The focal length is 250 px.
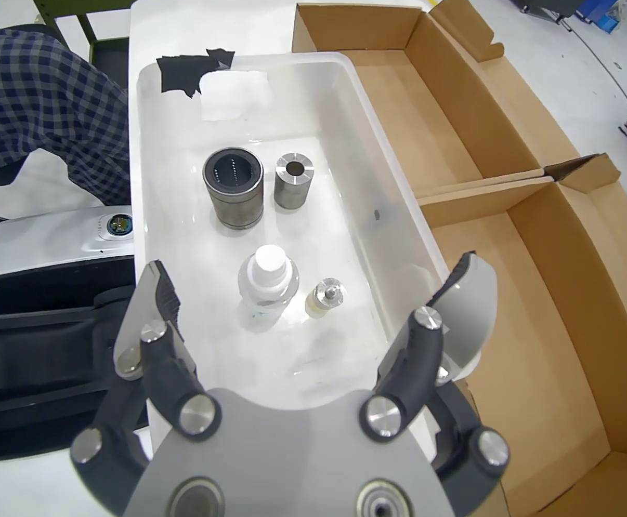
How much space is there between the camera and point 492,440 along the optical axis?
0.070 m

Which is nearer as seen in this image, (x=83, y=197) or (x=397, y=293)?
(x=397, y=293)

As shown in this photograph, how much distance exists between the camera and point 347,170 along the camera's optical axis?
10.75 inches

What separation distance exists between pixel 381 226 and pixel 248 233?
0.137 meters

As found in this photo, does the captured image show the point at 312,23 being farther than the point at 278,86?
Yes

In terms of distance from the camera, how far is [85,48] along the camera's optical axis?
3.098 feet

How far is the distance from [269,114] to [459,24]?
40.2cm

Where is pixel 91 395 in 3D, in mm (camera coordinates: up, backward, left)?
(-275, -456, 441)

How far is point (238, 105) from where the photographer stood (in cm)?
24.5

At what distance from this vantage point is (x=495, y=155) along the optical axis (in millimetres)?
319

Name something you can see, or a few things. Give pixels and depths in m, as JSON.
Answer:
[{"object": "bearing", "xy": [233, 188], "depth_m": 0.198}, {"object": "bushing", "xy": [292, 180], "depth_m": 0.232}]

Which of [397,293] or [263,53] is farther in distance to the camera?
[263,53]

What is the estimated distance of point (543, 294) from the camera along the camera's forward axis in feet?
0.984

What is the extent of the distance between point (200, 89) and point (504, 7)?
362.1cm

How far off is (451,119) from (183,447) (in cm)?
46.2

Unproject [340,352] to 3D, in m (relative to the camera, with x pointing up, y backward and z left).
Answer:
(-0.090, -0.242, -0.023)

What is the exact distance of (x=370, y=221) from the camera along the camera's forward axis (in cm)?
24.8

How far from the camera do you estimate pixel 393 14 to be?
0.347 metres
